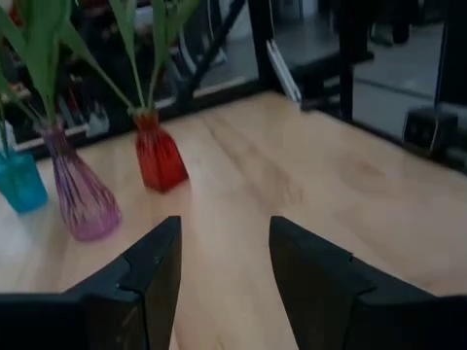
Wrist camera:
How far must I push the gripper forward so the fingertips line up with the pink vase at pixel (89, 209)? Roughly is fine. Say it as you would aloud. Twenty-five centimetres.
Is my end effector aligned on the red vase at pixel (161, 164) inside 4.8 centimetres? No.
The red vase at pixel (161, 164) — how far ahead of the fingertips along the approach axis? Roughly is fine. Say it as you would aloud. Thirty-one centimetres.
The pink vase at pixel (89, 209) sits on which side of the fingers, left or right? Left.
